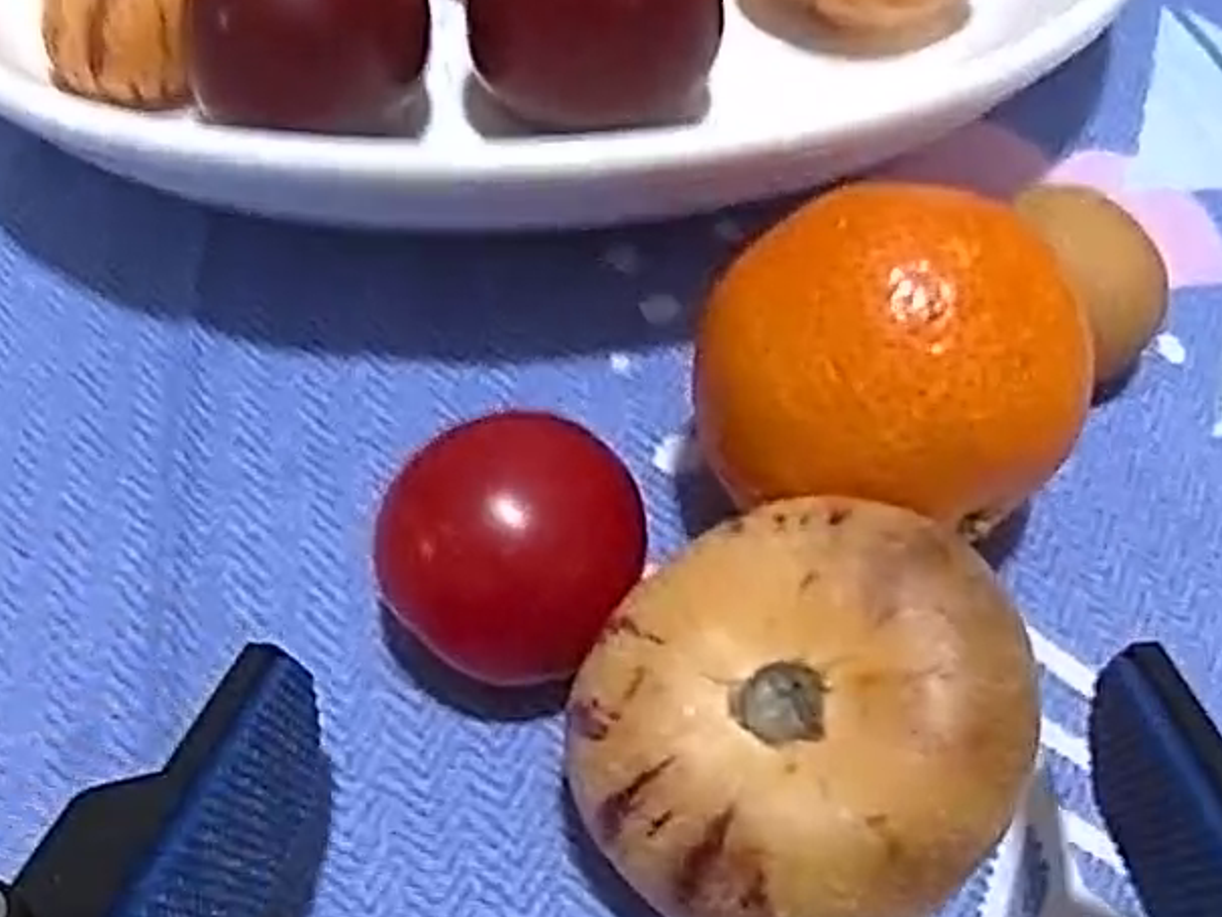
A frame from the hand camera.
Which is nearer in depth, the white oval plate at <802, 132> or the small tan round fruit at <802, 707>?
small tan round fruit

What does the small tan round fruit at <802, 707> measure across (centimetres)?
4.4

